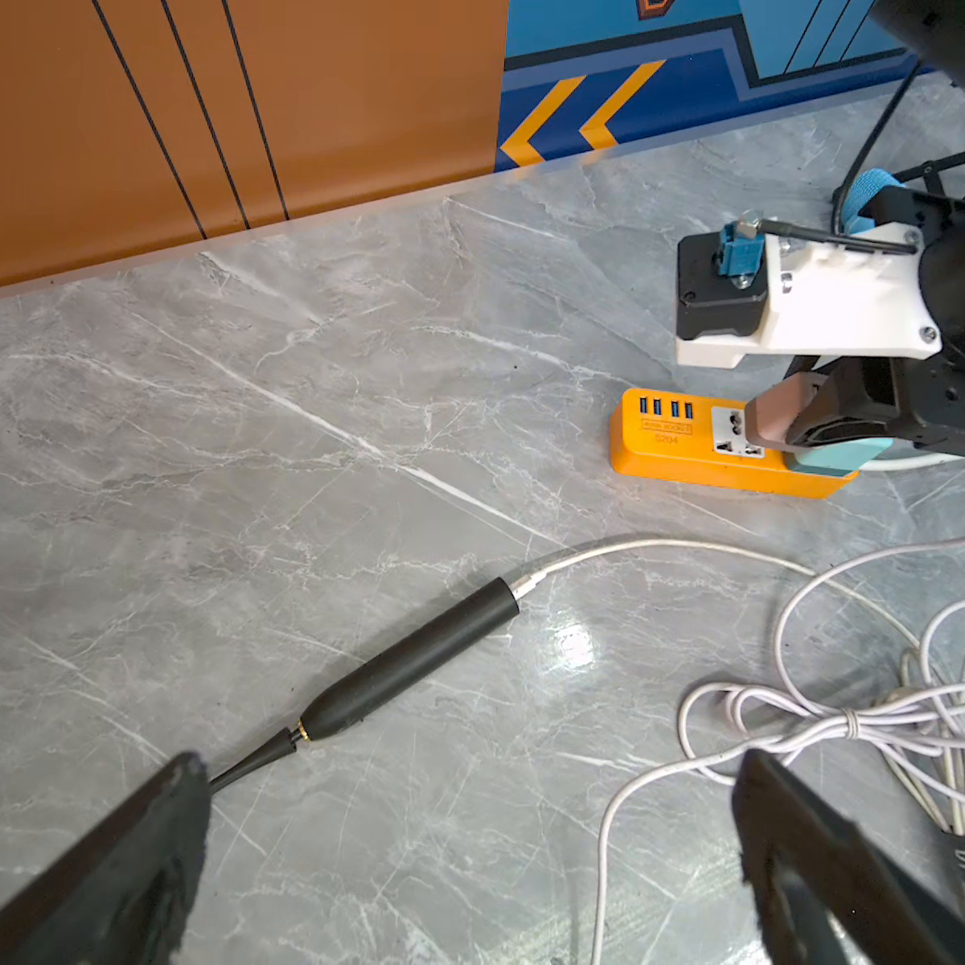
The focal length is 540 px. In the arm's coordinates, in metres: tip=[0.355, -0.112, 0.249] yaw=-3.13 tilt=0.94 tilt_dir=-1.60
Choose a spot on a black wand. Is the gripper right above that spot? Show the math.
Black wand: pixel (414, 660)
Spot straight below the gripper: (452, 770)
Error right in the picture ≈ -0.023 m
Error up in the picture ≈ 0.053 m
Picture right, in the arm's axes = (cos(yaw), sin(yaw)) = (cos(-3.13), sin(-3.13)) = (-1.000, -0.012)
Picture up, in the arm's axes = (-sin(yaw), cos(yaw)) = (0.012, -1.000)
Move = error right × picture right + error up × picture up = -0.023 × (-1.000, -0.012) + 0.053 × (0.012, -1.000) = (0.024, -0.053) m
Target = tip + move = (0.355, -0.112) + (0.024, -0.053) = (0.379, -0.165) m
Length of the move = √(0.024² + (-0.053)²) = 0.058 m
Lined up (within 0.02 m)? 0.058 ≥ 0.02, so no
